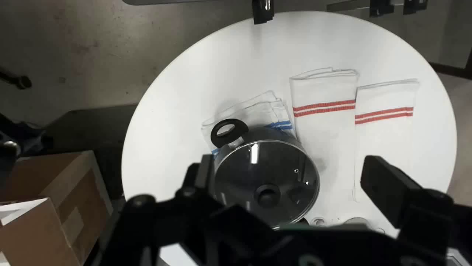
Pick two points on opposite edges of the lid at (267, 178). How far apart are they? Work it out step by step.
True span ≈ 23.3 cm
Opposite edges: (224, 158), (314, 200)
Span in the image = √((314 − 224)² + (200 − 158)²) = 99 px
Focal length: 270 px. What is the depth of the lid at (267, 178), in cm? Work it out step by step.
Distance = focal length × true span / span in the image = 270 × 23.3 / 99 = 63.5 cm
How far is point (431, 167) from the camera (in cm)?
74.4
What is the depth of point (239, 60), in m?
0.624
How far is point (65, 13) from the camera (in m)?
1.269
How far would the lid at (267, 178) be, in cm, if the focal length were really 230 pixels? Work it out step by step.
Distance = focal length × true span / span in the image = 230 × 23.3 / 99 = 54.1 cm
